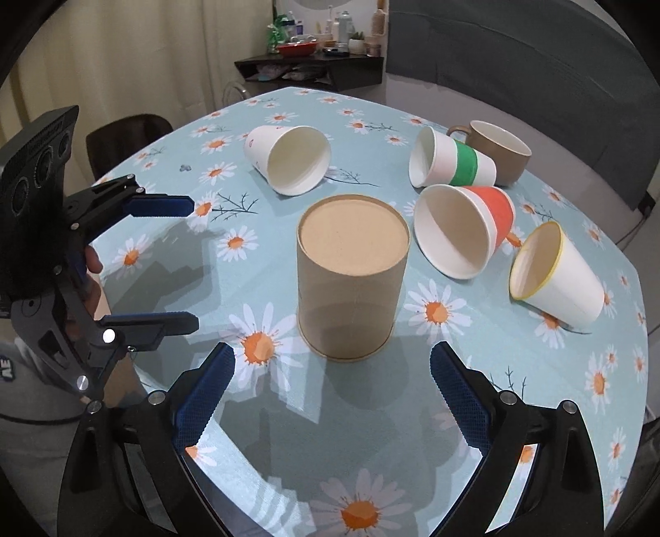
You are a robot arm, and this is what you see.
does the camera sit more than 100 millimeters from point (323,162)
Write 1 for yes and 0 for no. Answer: 1
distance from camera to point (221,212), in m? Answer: 0.244 meters
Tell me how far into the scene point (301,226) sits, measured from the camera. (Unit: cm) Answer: 11.1 centimeters
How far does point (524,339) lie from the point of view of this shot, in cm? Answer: 16.2 centimeters
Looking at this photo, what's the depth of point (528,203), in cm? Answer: 27.3 centimeters
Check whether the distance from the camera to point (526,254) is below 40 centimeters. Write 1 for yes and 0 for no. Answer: 1
